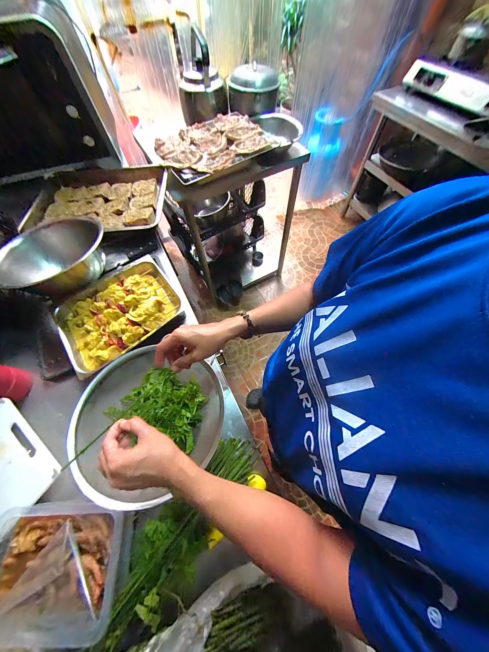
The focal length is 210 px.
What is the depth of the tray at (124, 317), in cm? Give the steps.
Edge pixels: (64, 349), (170, 284)
Actual span ≈ 30.9 cm
Span in the image = √((170 - 64)² + (349 - 284)²) = 124 px
Depth = focal length · actual span / span in the image = 210 · 30.9 / 124 = 52.3 cm
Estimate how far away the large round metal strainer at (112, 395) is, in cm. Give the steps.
Edge pixels: (144, 347), (144, 510)
Actual span ≈ 31.5 cm
Span in the image = 510 - 347 = 163 px
Depth = focal length · actual span / span in the image = 210 · 31.5 / 163 = 40.6 cm
